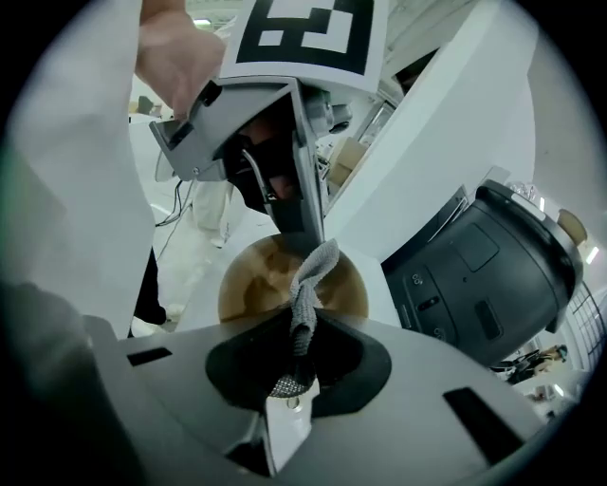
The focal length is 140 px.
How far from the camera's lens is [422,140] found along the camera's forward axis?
0.834ft

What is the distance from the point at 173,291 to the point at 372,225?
1.216 metres

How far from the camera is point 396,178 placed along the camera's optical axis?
0.331 meters

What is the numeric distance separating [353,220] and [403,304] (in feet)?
1.354

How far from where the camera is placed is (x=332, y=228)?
51.5cm

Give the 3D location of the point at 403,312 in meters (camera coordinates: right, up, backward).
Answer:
(0.401, -0.289, -0.466)

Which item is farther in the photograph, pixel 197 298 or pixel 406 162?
pixel 406 162

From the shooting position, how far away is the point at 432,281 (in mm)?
414

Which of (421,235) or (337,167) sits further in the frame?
(337,167)

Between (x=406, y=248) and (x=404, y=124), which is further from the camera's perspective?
(x=406, y=248)

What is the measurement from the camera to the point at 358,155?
1191 millimetres

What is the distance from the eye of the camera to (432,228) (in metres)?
0.601

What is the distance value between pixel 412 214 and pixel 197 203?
1.088 m

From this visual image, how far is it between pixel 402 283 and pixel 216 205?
1.063 m

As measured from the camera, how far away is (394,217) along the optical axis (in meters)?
0.405

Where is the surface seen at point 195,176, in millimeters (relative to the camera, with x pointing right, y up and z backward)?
(-79, 48, -86)

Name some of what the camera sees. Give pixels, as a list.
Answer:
- bowl (257, 285)

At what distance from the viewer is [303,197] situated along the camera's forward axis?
81 mm
